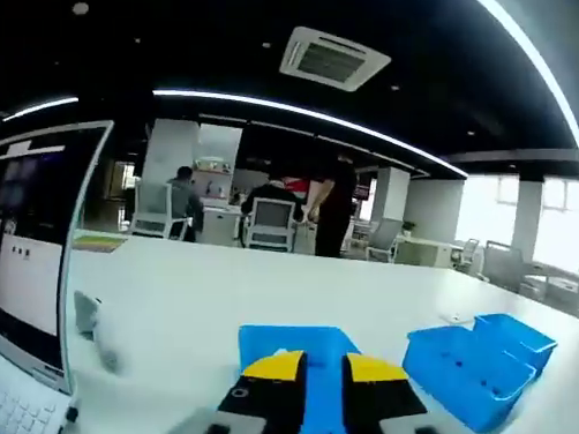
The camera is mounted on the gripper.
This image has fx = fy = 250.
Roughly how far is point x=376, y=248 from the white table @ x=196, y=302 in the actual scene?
Around 231 cm
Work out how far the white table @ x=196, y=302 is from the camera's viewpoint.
Around 39 cm
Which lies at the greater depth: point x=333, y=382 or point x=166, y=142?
Point x=166, y=142
